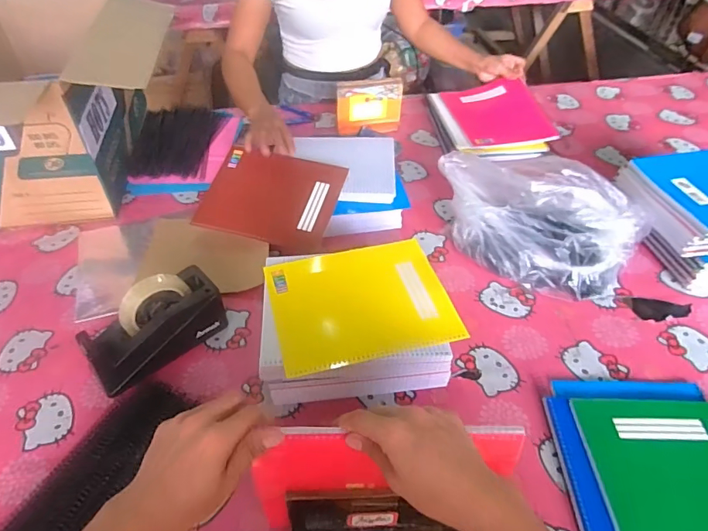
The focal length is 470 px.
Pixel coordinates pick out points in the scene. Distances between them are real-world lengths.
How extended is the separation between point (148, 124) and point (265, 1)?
420mm

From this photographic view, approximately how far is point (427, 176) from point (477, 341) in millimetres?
433

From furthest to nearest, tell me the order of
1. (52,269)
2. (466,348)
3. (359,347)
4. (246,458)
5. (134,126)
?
(134,126) → (52,269) → (466,348) → (359,347) → (246,458)

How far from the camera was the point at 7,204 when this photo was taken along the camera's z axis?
0.888 metres

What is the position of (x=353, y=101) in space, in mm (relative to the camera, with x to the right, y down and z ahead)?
(-3, -396, 1145)

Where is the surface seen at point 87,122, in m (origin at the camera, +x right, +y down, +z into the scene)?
(-0.482, -0.258, 0.823)

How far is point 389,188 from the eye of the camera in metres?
0.897

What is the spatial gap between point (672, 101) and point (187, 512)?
5.025 ft

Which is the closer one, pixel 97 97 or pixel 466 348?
pixel 466 348

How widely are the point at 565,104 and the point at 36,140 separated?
4.109ft

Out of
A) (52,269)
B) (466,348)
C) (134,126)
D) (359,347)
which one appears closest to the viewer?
(359,347)

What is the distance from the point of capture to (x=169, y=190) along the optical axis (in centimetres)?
103.5

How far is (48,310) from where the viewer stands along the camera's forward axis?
0.795 metres

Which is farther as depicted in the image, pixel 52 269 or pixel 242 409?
pixel 52 269

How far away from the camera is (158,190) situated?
1.029 meters

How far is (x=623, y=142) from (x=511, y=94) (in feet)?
0.915

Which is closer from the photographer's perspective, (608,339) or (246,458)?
(246,458)

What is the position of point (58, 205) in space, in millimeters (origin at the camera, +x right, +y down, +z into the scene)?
(-589, -120, 905)

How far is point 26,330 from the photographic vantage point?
2.485 feet

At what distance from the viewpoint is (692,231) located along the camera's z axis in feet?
2.605

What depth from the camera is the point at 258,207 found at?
87.5cm

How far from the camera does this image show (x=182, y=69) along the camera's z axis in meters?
2.331

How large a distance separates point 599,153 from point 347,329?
32.70 inches
